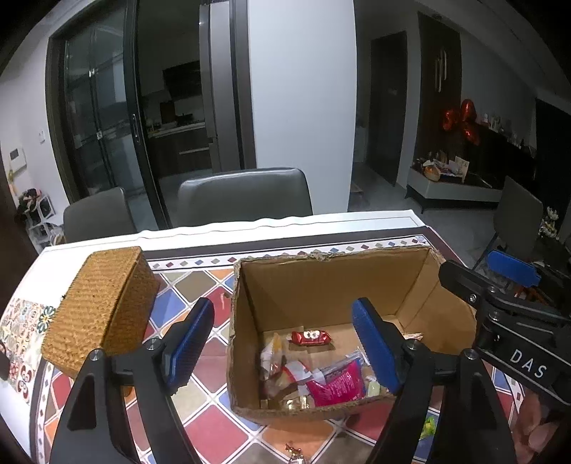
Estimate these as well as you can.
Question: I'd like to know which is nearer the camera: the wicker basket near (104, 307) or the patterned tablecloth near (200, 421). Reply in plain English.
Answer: Going with the patterned tablecloth.

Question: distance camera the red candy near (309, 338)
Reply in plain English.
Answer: Around 10.3 inches.

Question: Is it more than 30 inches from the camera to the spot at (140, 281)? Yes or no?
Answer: No.

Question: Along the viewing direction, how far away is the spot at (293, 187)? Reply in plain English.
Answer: 22.9 inches or so.

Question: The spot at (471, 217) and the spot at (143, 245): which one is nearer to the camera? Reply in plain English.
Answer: The spot at (143, 245) is closer to the camera.

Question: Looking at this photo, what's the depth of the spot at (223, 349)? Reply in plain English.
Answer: It's roughly 11.3 inches from the lens.

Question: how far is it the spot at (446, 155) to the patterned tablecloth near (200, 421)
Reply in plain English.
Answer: They're about 113.1 inches apart.

